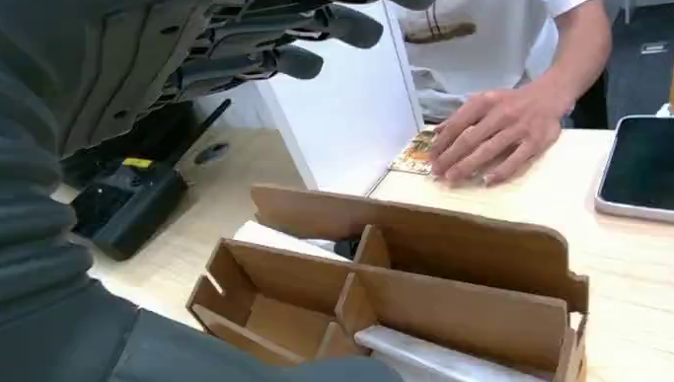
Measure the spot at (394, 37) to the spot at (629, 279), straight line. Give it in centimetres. 33
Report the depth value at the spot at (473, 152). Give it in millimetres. 422
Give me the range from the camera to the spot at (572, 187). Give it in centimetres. 38
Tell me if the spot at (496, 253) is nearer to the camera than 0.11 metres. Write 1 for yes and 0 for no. 0
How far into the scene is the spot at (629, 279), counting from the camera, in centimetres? 29
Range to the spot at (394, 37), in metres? 0.48
